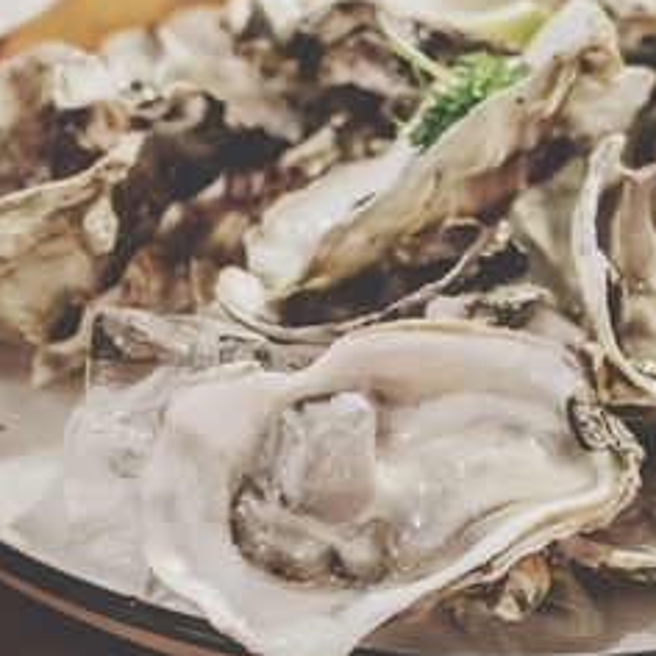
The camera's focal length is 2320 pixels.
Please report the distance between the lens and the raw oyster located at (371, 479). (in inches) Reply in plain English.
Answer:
The range from the camera to the raw oyster located at (371, 479) is 17.0 inches.
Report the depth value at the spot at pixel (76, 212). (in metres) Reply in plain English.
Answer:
The spot at pixel (76, 212) has a depth from the camera of 0.499 metres.
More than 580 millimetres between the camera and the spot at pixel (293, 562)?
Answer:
no
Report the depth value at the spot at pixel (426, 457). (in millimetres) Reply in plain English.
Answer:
In this image, the depth of the spot at pixel (426, 457) is roughly 440 millimetres.
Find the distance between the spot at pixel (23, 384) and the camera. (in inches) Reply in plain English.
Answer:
Along the camera's viewing axis, the spot at pixel (23, 384) is 20.2 inches out.
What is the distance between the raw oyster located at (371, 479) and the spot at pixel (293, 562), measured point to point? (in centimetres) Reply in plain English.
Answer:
The spot at pixel (293, 562) lies at a distance from the raw oyster located at (371, 479) of about 2.1 centimetres.
